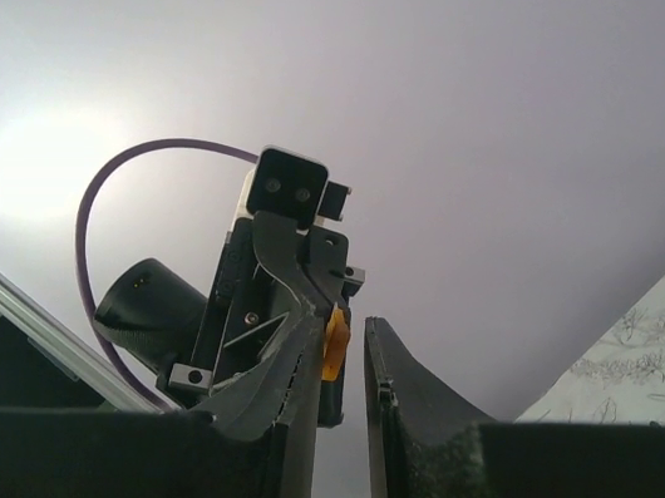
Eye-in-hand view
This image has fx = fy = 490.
nearer item, the point at (x=419, y=395) vs the point at (x=653, y=83) = point at (x=419, y=395)
3D dist the point at (x=141, y=301) to the point at (x=419, y=395) (cm) = 25
camera-to-point at (x=648, y=292) distance (cm) = 62
depth order the point at (x=526, y=68) vs the point at (x=141, y=301) - farther = point at (x=526, y=68)
spatial distance the point at (x=653, y=83) to the point at (x=231, y=249) (cm) = 61
depth to the point at (x=231, y=249) (cm) = 26
sensor-to-point at (x=369, y=149) distance (cm) = 67
